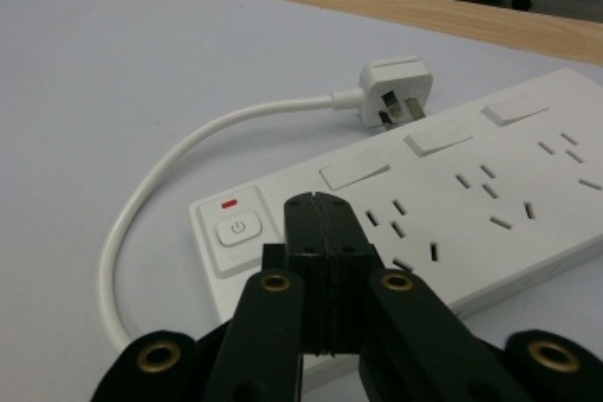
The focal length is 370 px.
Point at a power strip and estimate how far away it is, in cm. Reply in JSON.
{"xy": [489, 192], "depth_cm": 15.1}
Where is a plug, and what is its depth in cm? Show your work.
Location: (388, 96)
Opposite edges: (335, 100), (431, 84)
Apparent size = √((431 − 335)² + (100 − 84)²) = 97 px
Physical size ≈ 5.2 cm
Depth = focal length × physical size ÷ apparent size = 370 × 5.2 ÷ 97 = 19.8 cm
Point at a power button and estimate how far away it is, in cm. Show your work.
Location: (237, 227)
Opposite edges: (219, 236), (258, 220)
Apparent size = √((258 − 219)² + (236 − 220)²) = 42 px
Physical size ≈ 1.7 cm
Depth = focal length × physical size ÷ apparent size = 370 × 1.7 ÷ 42 = 15.0 cm
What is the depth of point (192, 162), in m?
0.21
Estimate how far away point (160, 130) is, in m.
0.24
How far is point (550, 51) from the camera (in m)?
0.28
